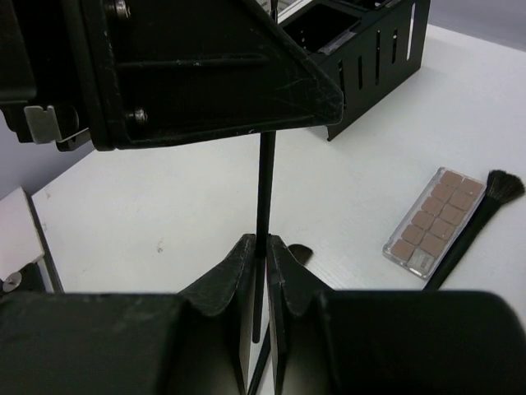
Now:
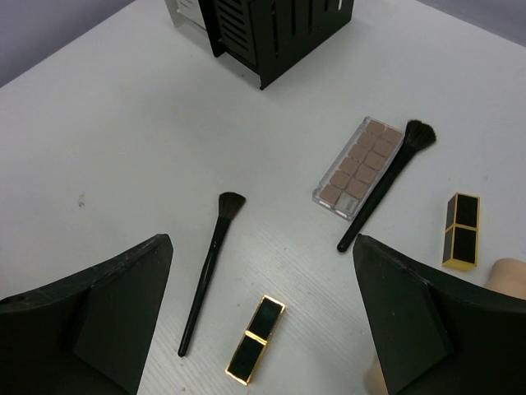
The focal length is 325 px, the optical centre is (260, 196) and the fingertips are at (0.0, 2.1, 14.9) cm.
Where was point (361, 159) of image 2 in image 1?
[436, 212]
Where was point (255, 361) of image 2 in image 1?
out of view
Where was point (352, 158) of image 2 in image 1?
[426, 211]
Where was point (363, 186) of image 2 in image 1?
[439, 242]
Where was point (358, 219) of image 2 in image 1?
[435, 278]
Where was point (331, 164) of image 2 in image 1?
[403, 217]
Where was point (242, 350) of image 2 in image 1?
out of view
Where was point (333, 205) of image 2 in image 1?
[405, 262]
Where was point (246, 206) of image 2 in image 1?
[314, 258]
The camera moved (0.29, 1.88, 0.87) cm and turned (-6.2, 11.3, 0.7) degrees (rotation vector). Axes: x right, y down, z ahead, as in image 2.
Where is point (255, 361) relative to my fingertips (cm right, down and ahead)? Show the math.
Same point in image 1: out of view, so can't triangulate
Depth ≈ 27.9 cm
Right of the camera = (x - centre x) * depth / focal length = (255 - 260) * 27.9 / 325 = -0.4 cm
Down from the camera = (y - centre y) * depth / focal length = (361 - 196) * 27.9 / 325 = 14.2 cm
Offset = (right, down, depth) - fingertips = (-0.4, 14.2, 27.9) - (0.0, 2.1, 14.9) = (-0.4, 12.1, 13.0) cm
Between the fingers? no
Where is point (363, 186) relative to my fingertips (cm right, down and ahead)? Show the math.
Same point in image 1: (439, 242)
Lens distortion: small
Corrected for the turn = (439, 242) rotated by (6.2, -11.3, -0.7) degrees = (362, 203)
Disparity in y = 203 - 186 = 17 px
Pixels from centre = 203 - 196 = 7 px
Depth = (focal length * move down - pixels from centre * move ahead) / disparity = (325 * 1.88 - 7 * 0.87) / 17 = (611 - 6.09) / 17 = 604.91 / 17 = 35.6 cm
Right of the camera = (x - centre x) * depth / focal length = (363 - 260) * 35.6 / 325 = 11.3 cm
Down from the camera = (y - centre y) * depth / focal length = (186 - 196) * 35.6 / 325 = -1.1 cm
Offset = (right, down, depth) - fingertips = (11.3, -1.1, 35.6) - (0.0, 2.1, 14.9) = (11.3, -3.2, 20.7) cm
Between the fingers? no
